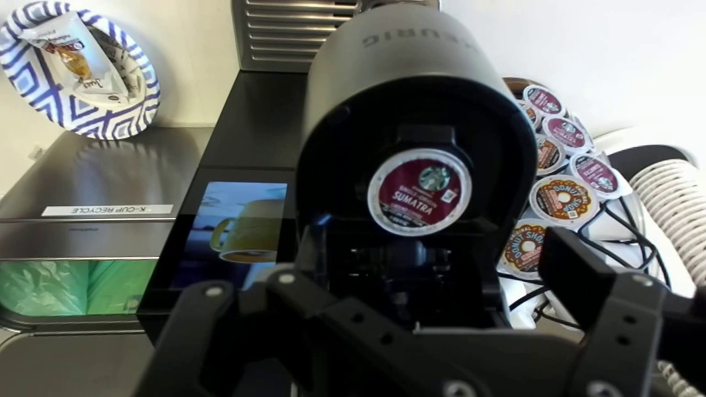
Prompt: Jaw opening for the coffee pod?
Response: 0.051 metres

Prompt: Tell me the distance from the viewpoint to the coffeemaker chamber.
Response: 0.195 metres

